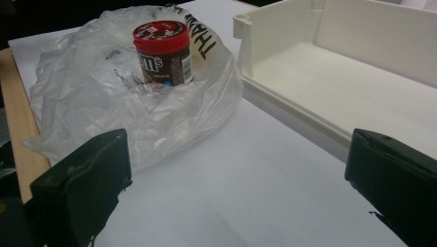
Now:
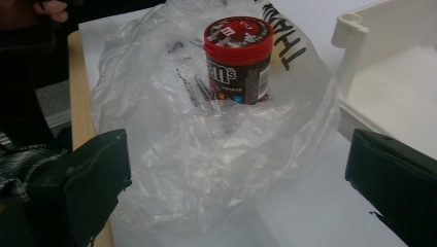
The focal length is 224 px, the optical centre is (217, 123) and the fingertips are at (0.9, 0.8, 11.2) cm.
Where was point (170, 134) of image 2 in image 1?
[109, 110]
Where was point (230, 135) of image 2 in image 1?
[159, 104]
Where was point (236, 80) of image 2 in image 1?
[163, 68]
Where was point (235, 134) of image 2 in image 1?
[163, 102]
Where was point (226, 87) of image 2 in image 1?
[156, 75]
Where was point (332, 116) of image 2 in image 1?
[231, 79]
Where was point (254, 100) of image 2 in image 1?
[180, 83]
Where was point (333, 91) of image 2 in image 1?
[231, 63]
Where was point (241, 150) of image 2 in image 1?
[168, 112]
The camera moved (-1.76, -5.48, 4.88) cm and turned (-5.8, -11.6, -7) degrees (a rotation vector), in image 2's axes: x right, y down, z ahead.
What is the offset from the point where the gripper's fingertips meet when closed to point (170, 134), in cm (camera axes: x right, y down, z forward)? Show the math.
Match in image 1: (109, 110)
Lens distortion: small
Without the rotation = (109, 110) rotated by (5.8, 11.6, 7) degrees = (163, 79)
Parallax in y = 79 − 134 = -55 px
Pixels from centre = 79 − 123 = -44 px
Depth = (focal length × move down − pixels from centre × move ahead) / parallax = (224 × (-5.48) − (-44) × 4.88) / (-55) = (-1227.52 − (-214.72)) / (-55) = -1012.8 / (-55) = 18.4 cm
Right of the camera = (x − centre x) × depth / focal length = (170 − 217) × 18.4 / 224 = -3.9 cm
Down from the camera = (y − centre y) × depth / focal length = (134 − 123) × 18.4 / 224 = 0.9 cm
Offset = (right, down, depth) − fingertips = (-3.9, 0.9, 18.4) − (0.9, 0.8, 11.2) = (-4.8, 0.1, 7.2) cm
Would closing now pinch that exact spot? no
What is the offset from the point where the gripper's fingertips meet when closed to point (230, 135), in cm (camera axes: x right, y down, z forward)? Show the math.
Match in image 1: (159, 104)
Lens distortion: small
Without the rotation = (159, 104) rotated by (5.8, 11.6, 7) degrees = (209, 78)
Parallax in y = 78 − 135 = -57 px
Pixels from centre = 78 − 123 = -45 px
Depth = (focal length × move down − pixels from centre × move ahead) / parallax = (224 × (-5.48) − (-45) × 4.88) / (-57) = (-1227.52 − (-219.6)) / (-57) = -1007.92 / (-57) = 17.7 cm
Right of the camera = (x − centre x) × depth / focal length = (230 − 217) × 17.7 / 224 = 1.0 cm
Down from the camera = (y − centre y) × depth / focal length = (135 − 123) × 17.7 / 224 = 0.9 cm
Offset = (right, down, depth) − fingertips = (1.0, 0.9, 17.7) − (0.9, 0.8, 11.2) = (0.1, 0.1, 6.5) cm
Would closing now pinch that exact spot? no
